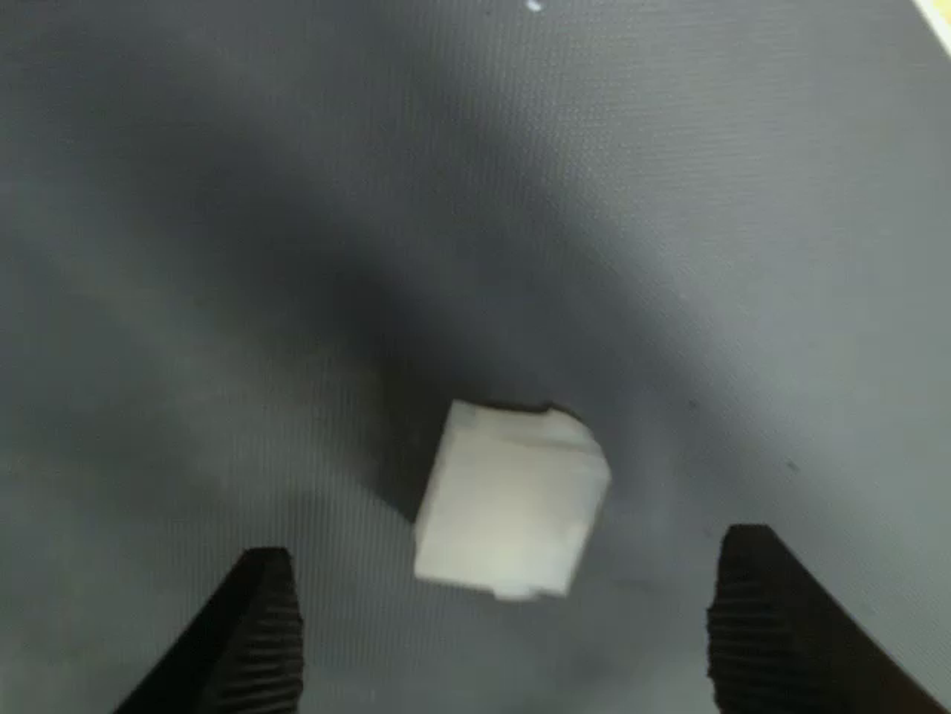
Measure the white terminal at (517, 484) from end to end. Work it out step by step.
True size ≈ 2.7 cm
Endpoints: (485, 591), (540, 410)
Size in pixels = sqrt((540 - 485)^2 + (591 - 410)^2) = 189 px
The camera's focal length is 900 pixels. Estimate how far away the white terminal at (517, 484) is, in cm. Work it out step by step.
Distance = focal length * true size / size in pixels = 900 * 2.7 / 189 = 12.9 cm
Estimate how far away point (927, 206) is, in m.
0.120
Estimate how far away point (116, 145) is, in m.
0.116
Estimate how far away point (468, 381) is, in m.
0.129
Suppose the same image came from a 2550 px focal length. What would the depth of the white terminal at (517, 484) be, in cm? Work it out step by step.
Distance = focal length * true size / size in pixels = 2550 * 2.7 / 189 = 36.4 cm
